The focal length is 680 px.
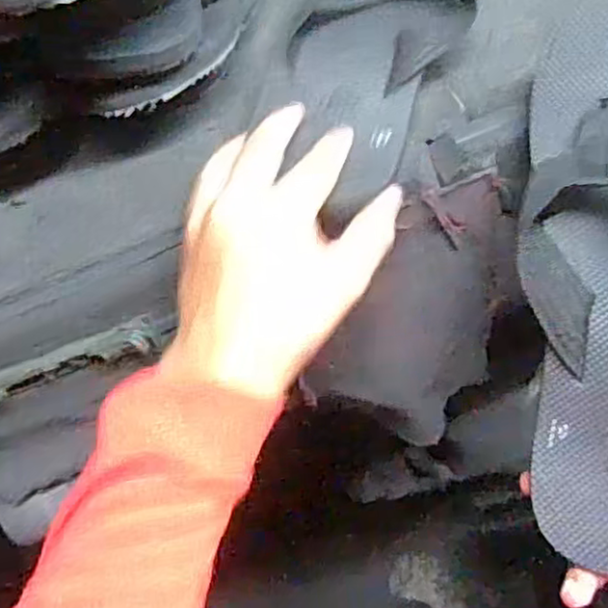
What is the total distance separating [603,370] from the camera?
1.097 feet

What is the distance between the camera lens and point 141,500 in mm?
301

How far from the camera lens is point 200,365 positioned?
31.1 centimetres

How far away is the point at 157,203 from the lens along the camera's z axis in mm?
397

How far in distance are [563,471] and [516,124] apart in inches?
7.33

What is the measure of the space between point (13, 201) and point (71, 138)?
4.9cm

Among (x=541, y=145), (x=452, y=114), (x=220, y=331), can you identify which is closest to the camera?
(x=220, y=331)

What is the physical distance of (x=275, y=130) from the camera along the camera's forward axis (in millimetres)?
347

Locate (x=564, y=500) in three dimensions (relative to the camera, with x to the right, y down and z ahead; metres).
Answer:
(0.128, 0.094, 0.342)

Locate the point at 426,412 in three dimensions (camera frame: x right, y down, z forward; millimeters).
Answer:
(89, 76, 499)

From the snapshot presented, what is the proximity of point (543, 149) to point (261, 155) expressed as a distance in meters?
0.153

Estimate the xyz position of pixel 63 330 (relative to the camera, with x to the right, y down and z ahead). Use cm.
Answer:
(-13.5, 1.3, 39.0)

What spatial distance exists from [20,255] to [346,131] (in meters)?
0.196

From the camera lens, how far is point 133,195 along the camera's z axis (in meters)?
0.396

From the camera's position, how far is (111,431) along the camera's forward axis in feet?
1.017

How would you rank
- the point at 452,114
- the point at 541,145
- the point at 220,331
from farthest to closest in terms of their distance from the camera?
1. the point at 452,114
2. the point at 541,145
3. the point at 220,331

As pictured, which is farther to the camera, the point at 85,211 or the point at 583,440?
the point at 85,211

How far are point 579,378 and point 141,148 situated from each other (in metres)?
0.270

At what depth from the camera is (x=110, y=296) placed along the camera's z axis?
15.53 inches

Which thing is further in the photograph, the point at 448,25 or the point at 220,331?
the point at 448,25

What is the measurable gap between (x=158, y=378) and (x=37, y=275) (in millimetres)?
120

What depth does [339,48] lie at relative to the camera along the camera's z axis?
0.385 m
